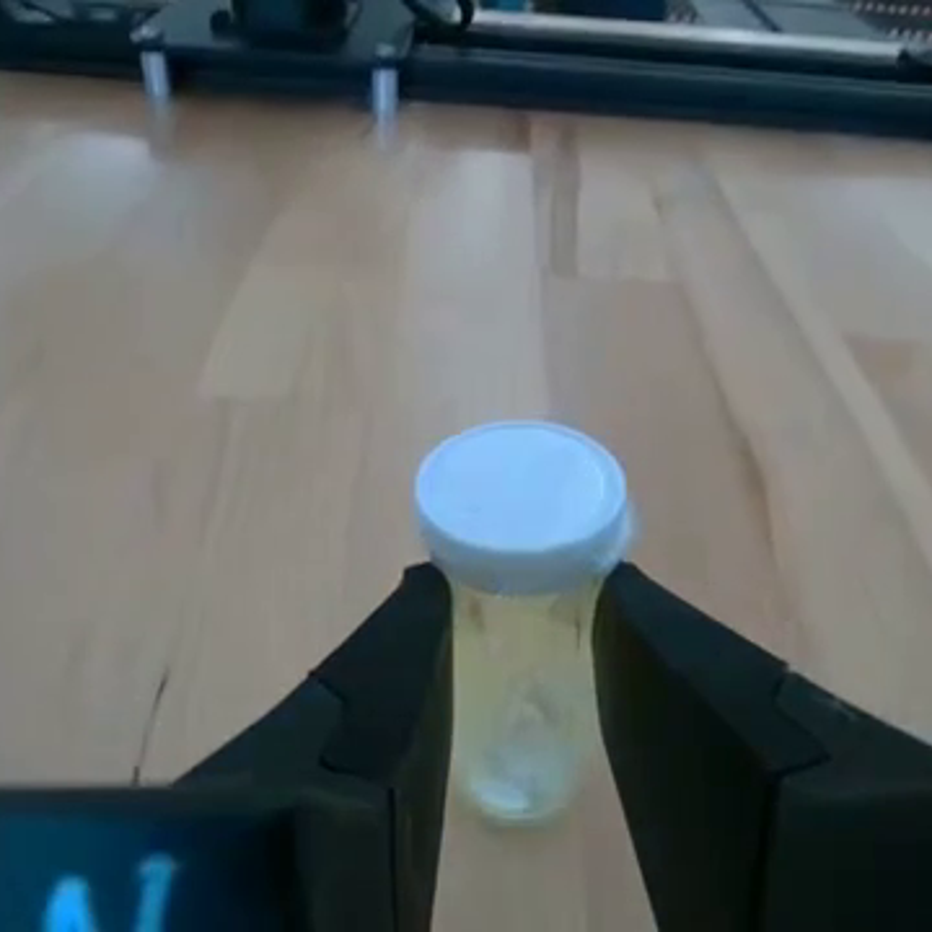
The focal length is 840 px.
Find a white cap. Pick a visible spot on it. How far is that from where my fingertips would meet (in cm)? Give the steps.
Where the fingertips would meet: at (537, 600), depth ~ 10.9 cm
White cap: at (521, 482), depth ~ 10.7 cm
Ahead = object depth - fingertip depth = 10.7 - 10.9 = -0.2 cm
Right of the fingertips ~ -0.2 cm
Down from the fingertips ~ -1.5 cm
Distance = sqrt(ahead**2 + right**2 + down**2) = sqrt((-0.2)**2 + (-0.2)**2 + (-1.5)**2) = 1.5 cm
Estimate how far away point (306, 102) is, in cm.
40.0
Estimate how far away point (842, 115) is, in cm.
41.1
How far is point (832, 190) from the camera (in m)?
0.358
